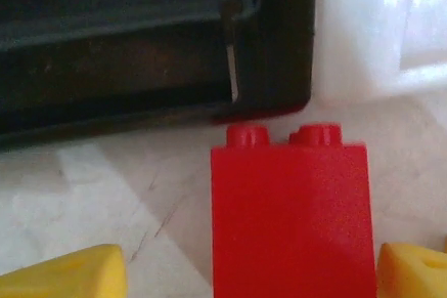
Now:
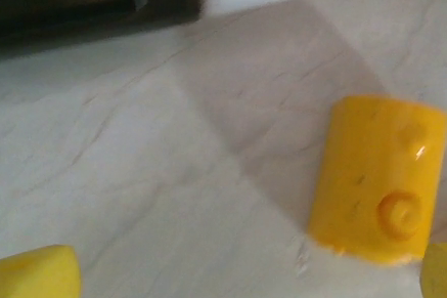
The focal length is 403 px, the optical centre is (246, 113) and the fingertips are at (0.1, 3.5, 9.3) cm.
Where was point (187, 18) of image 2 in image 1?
[289, 109]
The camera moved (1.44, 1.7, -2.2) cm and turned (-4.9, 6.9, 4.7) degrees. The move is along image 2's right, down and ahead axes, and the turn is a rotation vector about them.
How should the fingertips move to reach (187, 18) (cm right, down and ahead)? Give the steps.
In image 1: (289, 109)
Lens distortion: small
Without the rotation = (289, 109) rotated by (4.9, -6.9, -4.7) degrees = (239, 73)
Parallax in y = 73 − 18 = 55 px
Pixels from centre = 73 − 113 = -40 px
Depth = (focal length × move down − pixels from centre × move ahead) ÷ parallax = (403 × 1.7 − (-40) × (-2.2)) ÷ 55 = (685.1 − 88) ÷ 55 = 597.1 ÷ 55 = 10.9 cm
Right of the camera = (x − centre x) × depth ÷ focal length = (187 − 246) × 10.9 ÷ 403 = -1.6 cm
Down from the camera = (y − centre y) × depth ÷ focal length = (18 − 113) × 10.9 ÷ 403 = -2.6 cm
From the fingertips = (right, down, depth) − fingertips = (-1.6, -2.6, 10.9) − (0.1, 3.5, 9.3) = (-1.7, -6.1, 1.6) cm
Would the fingertips close on that exact spot? no
